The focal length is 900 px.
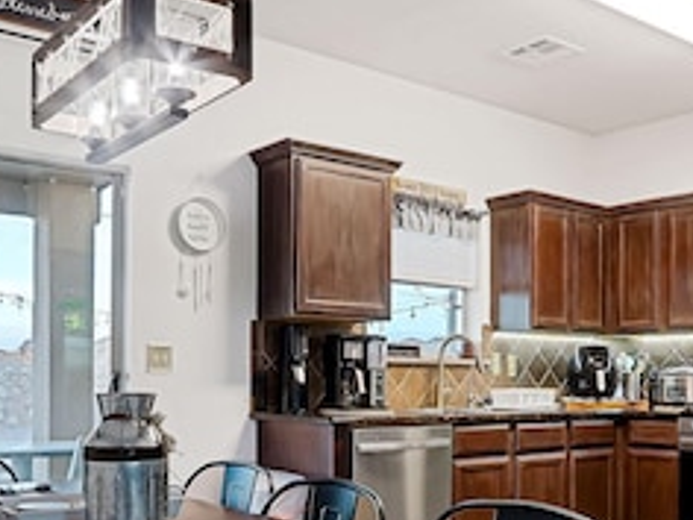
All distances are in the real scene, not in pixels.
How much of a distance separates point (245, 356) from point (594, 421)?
216 cm

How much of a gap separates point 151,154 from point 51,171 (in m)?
0.46

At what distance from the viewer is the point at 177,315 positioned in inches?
169

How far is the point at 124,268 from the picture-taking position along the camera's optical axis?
4.17 m

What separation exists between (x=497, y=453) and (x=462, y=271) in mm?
1301

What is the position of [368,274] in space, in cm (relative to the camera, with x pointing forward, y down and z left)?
(464, 10, -11)

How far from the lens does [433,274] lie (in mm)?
5462

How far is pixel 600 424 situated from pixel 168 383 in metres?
2.61

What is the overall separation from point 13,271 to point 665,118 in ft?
13.9

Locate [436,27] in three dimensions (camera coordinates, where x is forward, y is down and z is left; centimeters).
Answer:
(467, -111, -44)

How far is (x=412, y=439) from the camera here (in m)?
4.33

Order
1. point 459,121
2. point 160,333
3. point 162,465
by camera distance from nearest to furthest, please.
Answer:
point 162,465
point 160,333
point 459,121

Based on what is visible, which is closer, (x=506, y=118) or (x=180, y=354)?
(x=180, y=354)

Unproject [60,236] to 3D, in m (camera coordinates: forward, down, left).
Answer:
(4.21, -0.09, 1.33)

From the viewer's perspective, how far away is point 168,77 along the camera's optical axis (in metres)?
2.25

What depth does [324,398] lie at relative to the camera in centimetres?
458

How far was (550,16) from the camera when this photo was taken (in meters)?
4.54

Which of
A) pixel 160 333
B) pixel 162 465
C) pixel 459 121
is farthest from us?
pixel 459 121

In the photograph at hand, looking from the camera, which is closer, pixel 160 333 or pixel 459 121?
pixel 160 333

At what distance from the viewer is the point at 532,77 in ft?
17.6

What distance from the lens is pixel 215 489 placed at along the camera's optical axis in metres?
4.20

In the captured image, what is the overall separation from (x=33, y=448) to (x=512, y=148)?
11.7 ft
